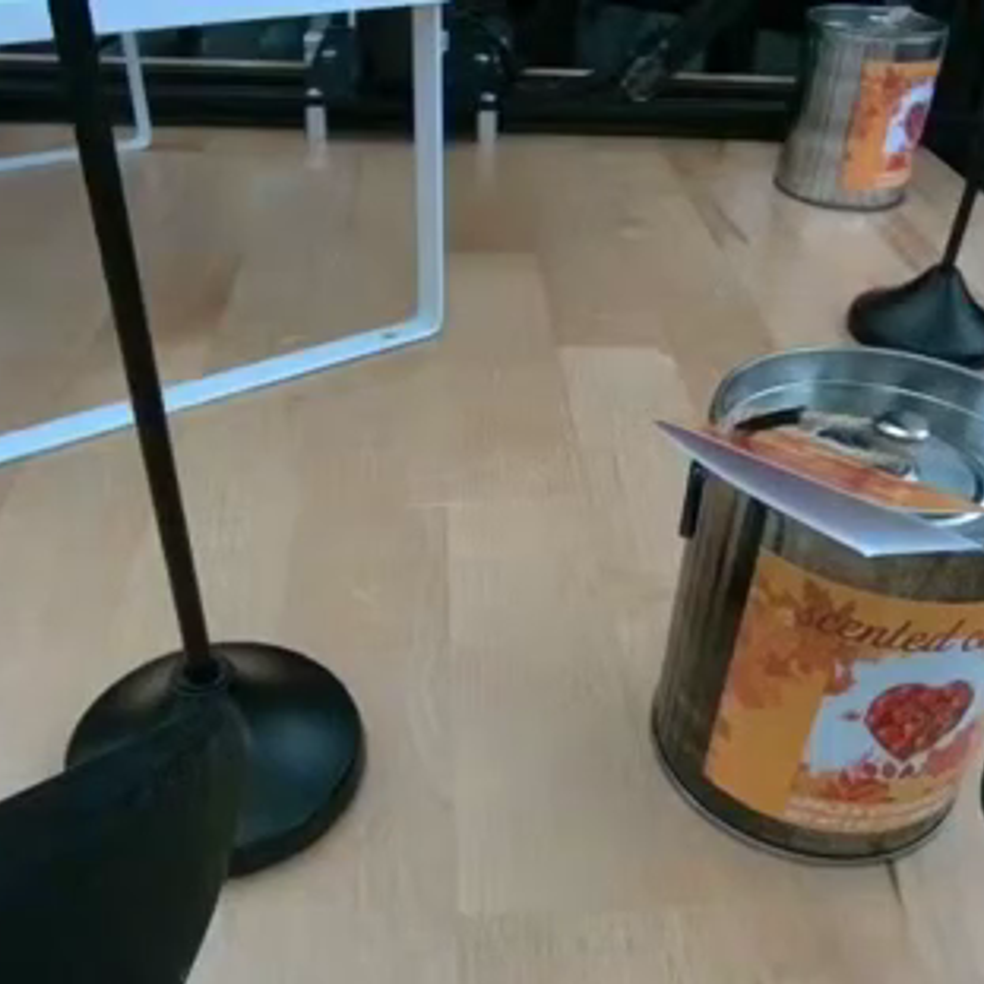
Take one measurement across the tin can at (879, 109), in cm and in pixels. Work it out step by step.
Physical size ~ 6.7 cm
Endpoints: (804, 94), (925, 119)
Apparent size = sqrt((925 - 804)**2 + (119 - 94)**2) = 124 px
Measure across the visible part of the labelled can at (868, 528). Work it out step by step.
Physical size ~ 11.2 cm
Endpoints: (733, 827), (943, 363)
Apparent size = sqrt((943 - 733)**2 + (827 - 363)**2) = 509 px
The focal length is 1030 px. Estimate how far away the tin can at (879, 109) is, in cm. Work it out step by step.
Distance = focal length * physical size / apparent size = 1030 * 6.7 / 124 = 55.7 cm
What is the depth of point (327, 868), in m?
0.223
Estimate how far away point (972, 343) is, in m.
0.429
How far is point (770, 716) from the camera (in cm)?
21.2
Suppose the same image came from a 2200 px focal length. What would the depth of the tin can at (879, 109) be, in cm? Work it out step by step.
Distance = focal length * physical size / apparent size = 2200 * 6.7 / 124 = 118.9 cm
